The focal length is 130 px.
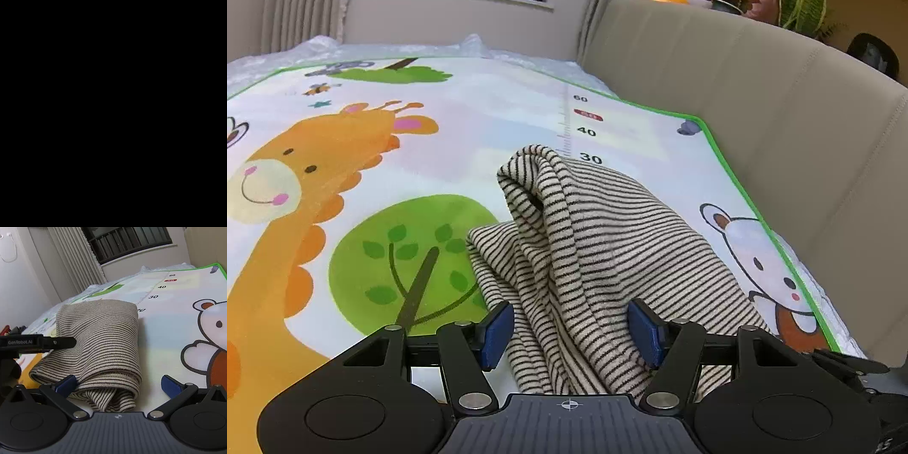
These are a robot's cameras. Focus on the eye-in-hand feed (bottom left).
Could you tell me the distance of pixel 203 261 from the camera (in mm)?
488

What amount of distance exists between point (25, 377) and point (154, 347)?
1.113 feet

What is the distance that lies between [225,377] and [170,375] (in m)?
0.069

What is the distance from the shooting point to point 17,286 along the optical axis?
137.7 cm

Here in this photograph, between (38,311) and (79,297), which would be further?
(38,311)

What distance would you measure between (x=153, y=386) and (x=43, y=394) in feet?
0.388

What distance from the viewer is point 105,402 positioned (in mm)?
108

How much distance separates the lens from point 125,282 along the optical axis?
788 mm

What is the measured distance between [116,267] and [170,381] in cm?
217.0

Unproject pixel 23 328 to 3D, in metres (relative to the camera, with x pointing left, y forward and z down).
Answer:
(1.149, 1.366, -0.168)

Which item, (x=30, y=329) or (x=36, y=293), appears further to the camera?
(x=36, y=293)

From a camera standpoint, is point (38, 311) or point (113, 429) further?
point (38, 311)

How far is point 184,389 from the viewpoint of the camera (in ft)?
0.270

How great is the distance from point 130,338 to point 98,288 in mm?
1016

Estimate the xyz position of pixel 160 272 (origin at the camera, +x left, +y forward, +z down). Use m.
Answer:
(-0.275, 0.663, -0.407)

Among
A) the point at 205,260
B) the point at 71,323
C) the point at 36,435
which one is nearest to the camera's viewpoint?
the point at 36,435

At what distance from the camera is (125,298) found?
462 millimetres

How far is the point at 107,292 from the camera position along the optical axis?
72.8 centimetres

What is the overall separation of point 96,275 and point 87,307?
206.5cm

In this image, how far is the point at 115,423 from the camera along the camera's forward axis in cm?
5.1

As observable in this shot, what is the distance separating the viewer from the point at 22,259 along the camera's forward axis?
135.2 cm

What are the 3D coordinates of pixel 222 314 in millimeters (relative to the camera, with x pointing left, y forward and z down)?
(-201, 174, -52)

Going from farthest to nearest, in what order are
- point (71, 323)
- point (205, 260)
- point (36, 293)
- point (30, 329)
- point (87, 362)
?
1. point (36, 293)
2. point (30, 329)
3. point (205, 260)
4. point (71, 323)
5. point (87, 362)
